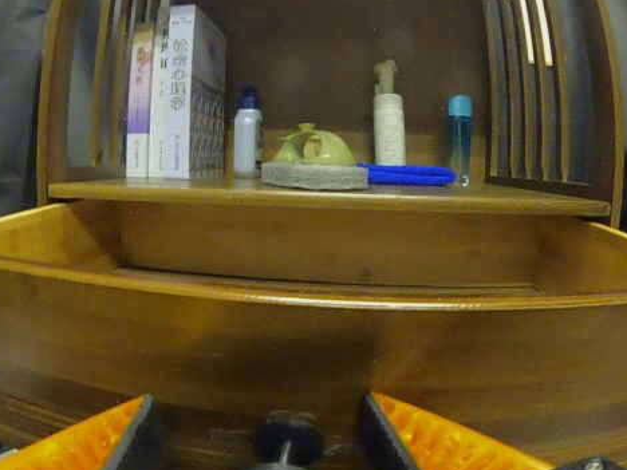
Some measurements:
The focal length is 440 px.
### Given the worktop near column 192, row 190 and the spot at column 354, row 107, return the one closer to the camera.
the worktop near column 192, row 190

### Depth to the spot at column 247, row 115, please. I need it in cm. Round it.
56 centimeters

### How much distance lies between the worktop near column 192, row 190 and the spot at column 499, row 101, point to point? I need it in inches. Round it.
20 inches

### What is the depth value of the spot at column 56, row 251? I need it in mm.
359 millimeters

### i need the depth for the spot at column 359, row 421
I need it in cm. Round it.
15 centimeters

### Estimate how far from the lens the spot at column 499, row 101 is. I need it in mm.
618 millimeters

